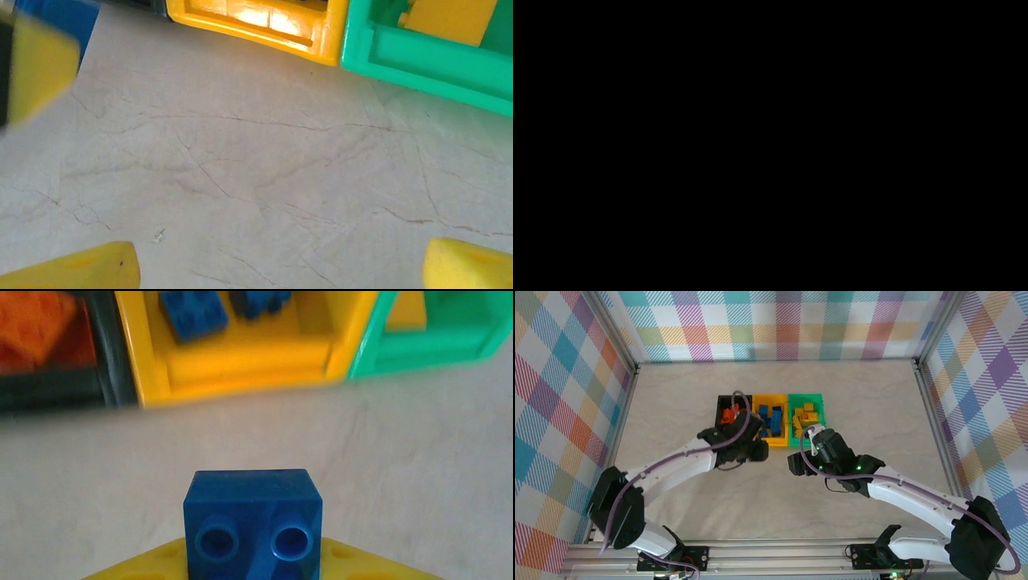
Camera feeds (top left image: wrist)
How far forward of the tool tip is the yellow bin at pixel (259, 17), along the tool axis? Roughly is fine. 6 inches
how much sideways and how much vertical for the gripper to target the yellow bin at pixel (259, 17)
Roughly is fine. 0 inches left, then 1 inch up
